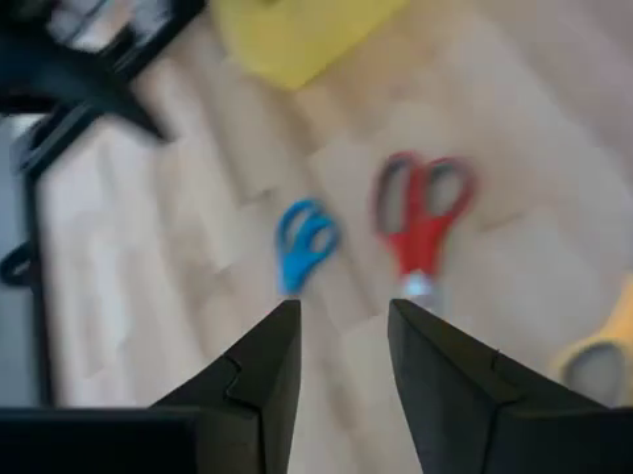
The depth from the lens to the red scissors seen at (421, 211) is 31 centimetres.
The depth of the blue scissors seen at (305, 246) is 36 centimetres.
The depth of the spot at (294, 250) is 37 centimetres.
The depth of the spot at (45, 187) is 62 centimetres.
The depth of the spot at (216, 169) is 44 centimetres.
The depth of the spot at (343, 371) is 32 centimetres.
